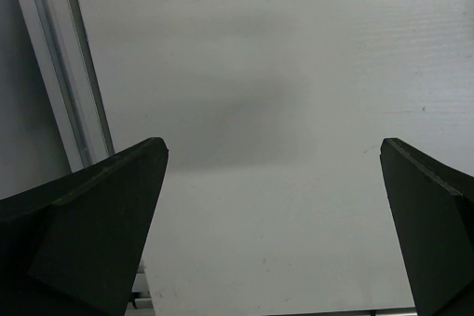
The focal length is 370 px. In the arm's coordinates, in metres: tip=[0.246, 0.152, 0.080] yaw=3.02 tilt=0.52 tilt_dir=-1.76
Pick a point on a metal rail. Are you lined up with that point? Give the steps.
Metal rail: pixel (56, 36)
Going straight down, the gripper lands at: (272, 85)
Offset right in the picture: about -0.129 m
Offset up in the picture: about 0.031 m
Picture right, in the arm's axes = (cos(yaw), sin(yaw)) = (cos(3.02), sin(3.02)) = (-0.993, 0.121)
Picture up, in the arm's axes = (-sin(yaw), cos(yaw)) = (-0.121, -0.993)
Move = offset right * picture right + offset up * picture up = -0.129 * (-0.993, 0.121) + 0.031 * (-0.121, -0.993) = (0.124, -0.046) m
Target = tip + move = (0.246, 0.152) + (0.124, -0.046) = (0.370, 0.106) m
Distance to move = sqrt(0.124^2 + (-0.046)^2) = 0.132 m
Lined up (within 0.02 m)? 0.132 >= 0.02, so no
